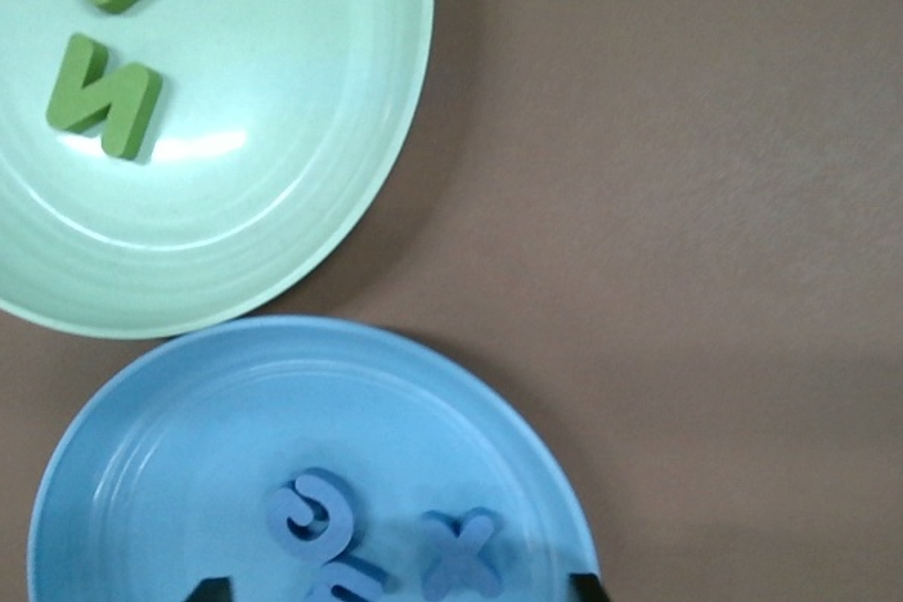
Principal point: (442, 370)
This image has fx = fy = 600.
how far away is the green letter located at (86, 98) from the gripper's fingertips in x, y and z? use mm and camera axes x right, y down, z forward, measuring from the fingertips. (-111, -153, 37)
